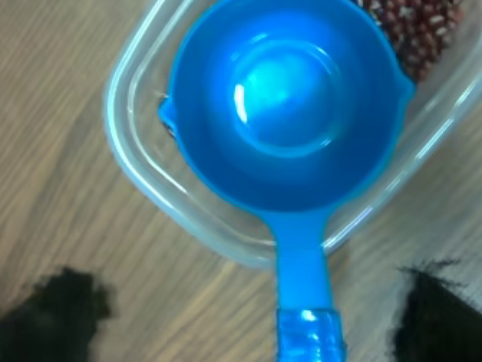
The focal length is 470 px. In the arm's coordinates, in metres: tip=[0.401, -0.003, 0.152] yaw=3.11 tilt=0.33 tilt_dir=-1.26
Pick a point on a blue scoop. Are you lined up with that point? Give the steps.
Blue scoop: at (281, 111)
Where the gripper would land: (281, 187)
Offset right in the image ≈ -0.001 m
Offset up in the image ≈ 0.028 m
Image right, in the arm's axes = (cos(yaw), sin(yaw)) = (cos(3.11), sin(3.11)) = (-1.000, 0.032)
Image up, in the arm's axes = (-sin(yaw), cos(yaw)) = (-0.032, -1.000)
Move = offset right × image right + offset up × image up = -0.001 × (-1.000, 0.032) + 0.028 × (-0.032, -1.000) = (0.000, -0.028) m
Goal = tip + move = (0.401, -0.003) + (0.000, -0.028) = (0.401, -0.031) m
Distance to move = √(0.000² + (-0.028)²) = 0.028 m
Lined up (within 0.02 m)? 0.028 ≥ 0.02, so no
